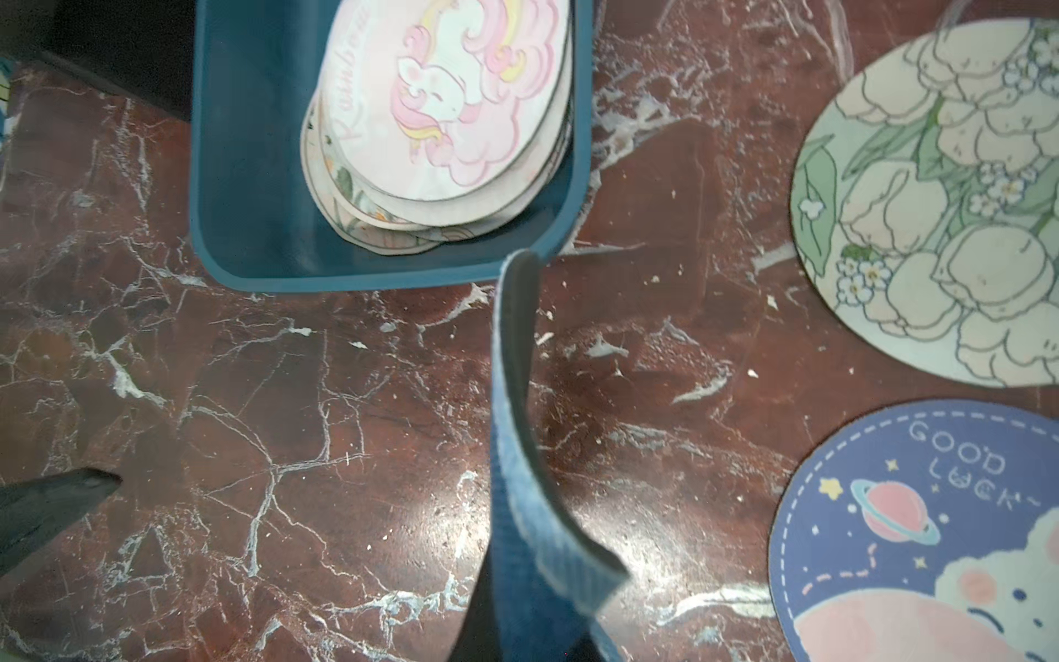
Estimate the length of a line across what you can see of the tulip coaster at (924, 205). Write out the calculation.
Physical span ≈ 17.2 cm
Edges: (924, 36), (924, 370)
Span in the image = 370 − 36 = 334 px
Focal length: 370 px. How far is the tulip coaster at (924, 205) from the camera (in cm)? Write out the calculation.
Depth = focal length × physical span ÷ span in the image = 370 × 17.2 ÷ 334 = 19.1 cm
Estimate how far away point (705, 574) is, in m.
0.217
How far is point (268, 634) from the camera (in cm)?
28.4
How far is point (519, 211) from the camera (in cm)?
24.2
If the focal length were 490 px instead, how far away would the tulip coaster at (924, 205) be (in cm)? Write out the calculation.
Depth = focal length × physical span ÷ span in the image = 490 × 17.2 ÷ 334 = 25.2 cm
